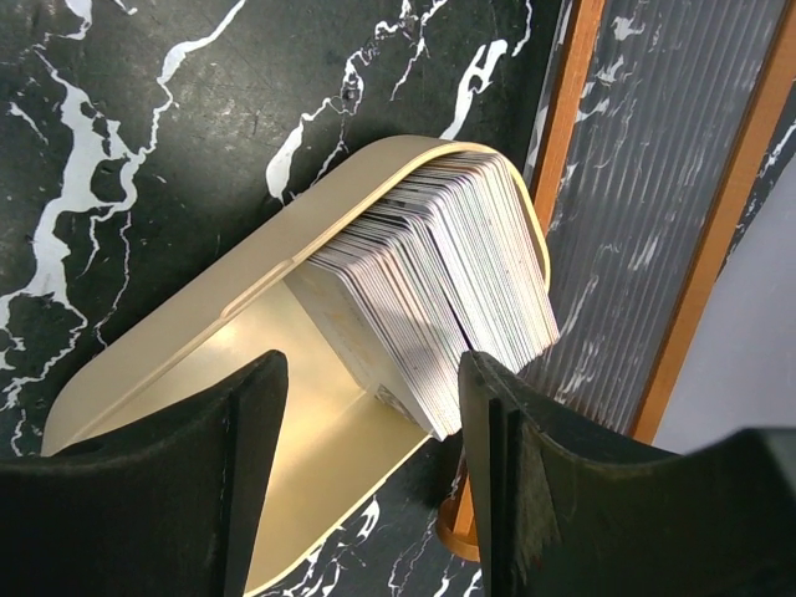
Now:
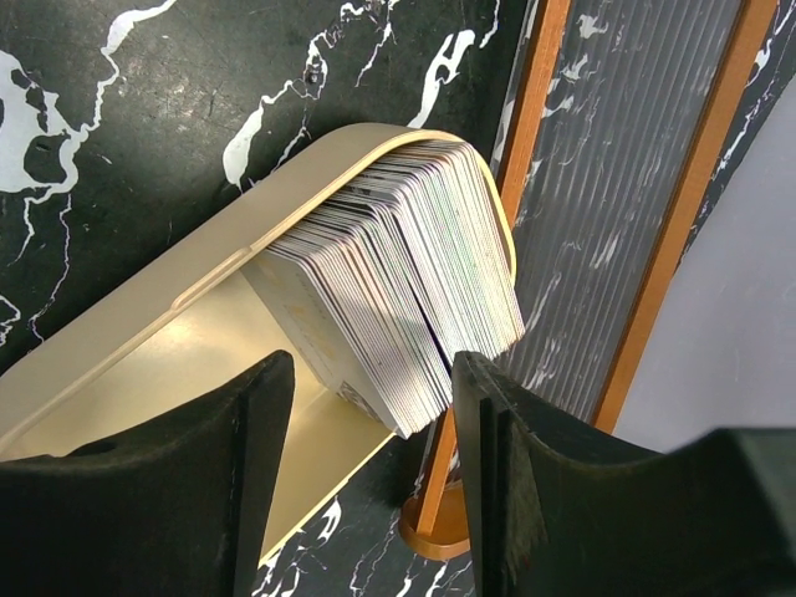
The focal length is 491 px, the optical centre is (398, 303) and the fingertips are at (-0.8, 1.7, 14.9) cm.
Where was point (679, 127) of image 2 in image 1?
[722, 125]
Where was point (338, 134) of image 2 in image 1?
[374, 148]
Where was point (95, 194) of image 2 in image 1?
[151, 211]
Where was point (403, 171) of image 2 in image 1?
[436, 183]
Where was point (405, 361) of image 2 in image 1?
[440, 366]
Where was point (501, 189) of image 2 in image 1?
[535, 196]
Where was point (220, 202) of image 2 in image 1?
[264, 214]
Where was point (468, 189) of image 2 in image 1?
[500, 199]
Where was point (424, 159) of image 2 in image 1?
[457, 171]
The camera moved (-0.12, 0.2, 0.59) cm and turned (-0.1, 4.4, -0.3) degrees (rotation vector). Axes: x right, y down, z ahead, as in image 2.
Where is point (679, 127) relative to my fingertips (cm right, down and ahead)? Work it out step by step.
Match in image 1: (722, 125)
Lens distortion: small
Corrected for the turn = (722, 125) rotated by (0.1, -4.4, 0.3) degrees = (671, 134)
Shift in x = 671 − 679 = -8 px, too small to triangulate
Depth by eye ≈ 29.6 cm
Right of the camera ≈ 17.2 cm
Down from the camera ≈ -10.7 cm
Offset = (right, down, depth) − fingertips = (17.2, -10.7, 29.6) − (-0.8, 1.7, 14.9) = (18.0, -12.4, 14.7) cm
Is that point where the fingertips would close? no
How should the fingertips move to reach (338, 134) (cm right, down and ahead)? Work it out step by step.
Match in image 1: (374, 148)
Lens distortion: small
Corrected for the turn = (374, 148) rotated by (0.1, -4.4, 0.3) degrees = (337, 146)
Shift in y = 146 − 134 = 12 px
Pixels from centre = 146 − 303 = -157 px
Depth = (focal length × move down − pixels from centre × move ahead) / shift = (491 × 0.2 − (-157) × 0.59) / 12 = (98.2 − (-92.63)) / 12 = 190.83 / 12 = 15.9 cm
Right of the camera = (x − centre x) × depth / focal length = (338 − 398) × 15.9 / 491 = -1.9 cm
Down from the camera = (y − centre y) × depth / focal length = (134 − 303) × 15.9 / 491 = -5.5 cm
Offset = (right, down, depth) − fingertips = (-1.9, -5.5, 15.9) − (-0.8, 1.7, 14.9) = (-1.1, -7.2, 1.0) cm
Is that point where the fingertips would close? no
